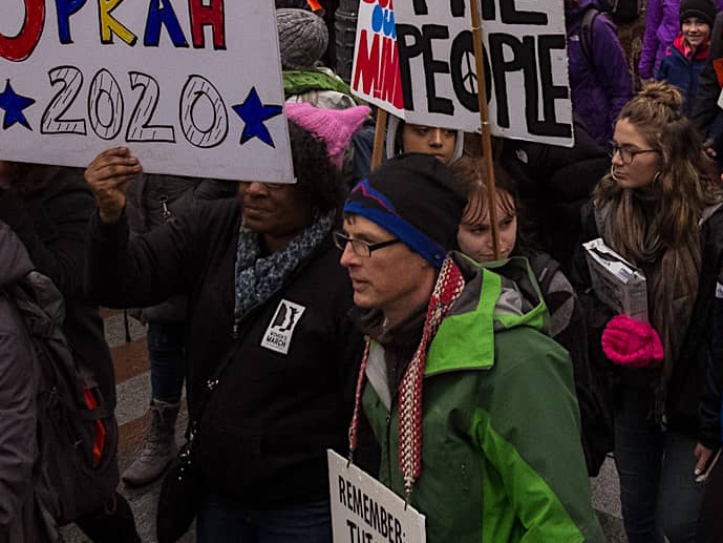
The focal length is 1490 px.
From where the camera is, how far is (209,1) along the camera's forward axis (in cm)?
342

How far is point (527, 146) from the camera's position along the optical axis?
5120mm

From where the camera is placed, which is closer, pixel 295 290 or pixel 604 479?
pixel 295 290

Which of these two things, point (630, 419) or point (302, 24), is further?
point (302, 24)

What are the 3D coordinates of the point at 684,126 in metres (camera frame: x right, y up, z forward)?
(0.91, 0.41, 4.15)

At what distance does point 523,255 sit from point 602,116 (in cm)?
300

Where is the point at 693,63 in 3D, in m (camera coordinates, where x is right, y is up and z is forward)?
(1.59, 1.00, 7.07)

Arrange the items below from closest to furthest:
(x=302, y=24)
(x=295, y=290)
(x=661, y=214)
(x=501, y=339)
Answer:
(x=501, y=339)
(x=295, y=290)
(x=661, y=214)
(x=302, y=24)

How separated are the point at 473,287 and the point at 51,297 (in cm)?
105

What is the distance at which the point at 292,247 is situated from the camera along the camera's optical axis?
3.43m

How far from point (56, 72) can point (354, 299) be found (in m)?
1.07

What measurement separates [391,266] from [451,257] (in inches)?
5.4

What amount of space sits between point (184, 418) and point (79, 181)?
217 cm

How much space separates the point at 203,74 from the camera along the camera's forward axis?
11.5ft

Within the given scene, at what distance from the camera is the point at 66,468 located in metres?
3.58

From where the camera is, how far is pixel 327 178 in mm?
3549

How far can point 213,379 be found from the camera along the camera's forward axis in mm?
3510

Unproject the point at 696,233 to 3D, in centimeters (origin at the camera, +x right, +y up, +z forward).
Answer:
(93, 10, 413)

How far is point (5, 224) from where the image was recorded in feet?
12.2

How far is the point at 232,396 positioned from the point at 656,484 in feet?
4.76

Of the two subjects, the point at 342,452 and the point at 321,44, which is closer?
the point at 342,452

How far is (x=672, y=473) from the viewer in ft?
13.4

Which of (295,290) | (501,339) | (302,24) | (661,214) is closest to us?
(501,339)
